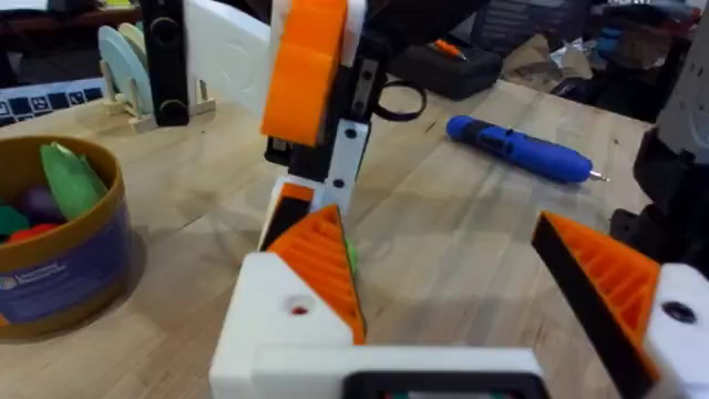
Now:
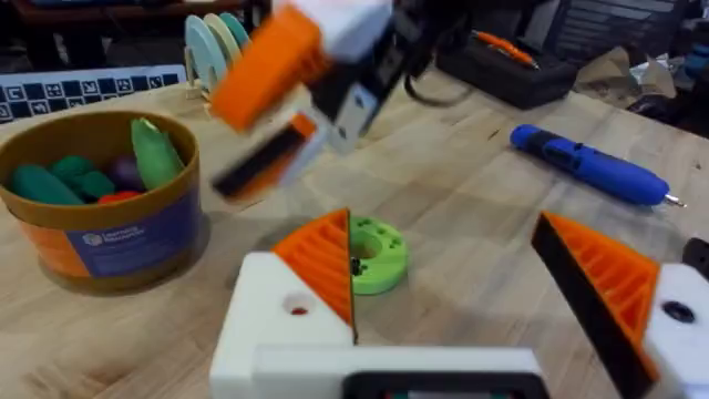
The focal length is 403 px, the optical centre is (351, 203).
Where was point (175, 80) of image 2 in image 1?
[98, 94]
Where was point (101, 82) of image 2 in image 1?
[13, 102]
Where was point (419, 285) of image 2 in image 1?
[370, 283]
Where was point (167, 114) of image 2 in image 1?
[85, 134]
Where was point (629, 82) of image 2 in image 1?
[551, 66]
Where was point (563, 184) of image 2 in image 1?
[498, 170]
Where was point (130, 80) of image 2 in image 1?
[46, 98]
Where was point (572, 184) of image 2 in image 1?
[506, 169]
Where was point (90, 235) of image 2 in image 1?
[2, 279]
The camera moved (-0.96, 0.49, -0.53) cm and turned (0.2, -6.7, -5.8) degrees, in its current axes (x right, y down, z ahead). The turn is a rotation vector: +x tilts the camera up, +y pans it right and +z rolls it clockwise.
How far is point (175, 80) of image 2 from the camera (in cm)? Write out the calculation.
Match in image 1: (98, 94)
Lens distortion: small
With the camera's turn undone = (98, 94) rotated by (-0.2, 6.7, 5.8) degrees = (171, 81)
Shift in x = 171 - 175 = -4 px, too small to triangulate
Estimated depth ≈ 149.9 cm
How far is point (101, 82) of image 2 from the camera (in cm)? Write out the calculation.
Match in image 1: (13, 102)
Lens distortion: small
With the camera's turn undone = (13, 102) rotated by (-0.2, 6.7, 5.8) degrees = (97, 83)
Shift in x = 97 - 101 = -4 px, too small to triangulate
Estimated depth ≈ 137.7 cm
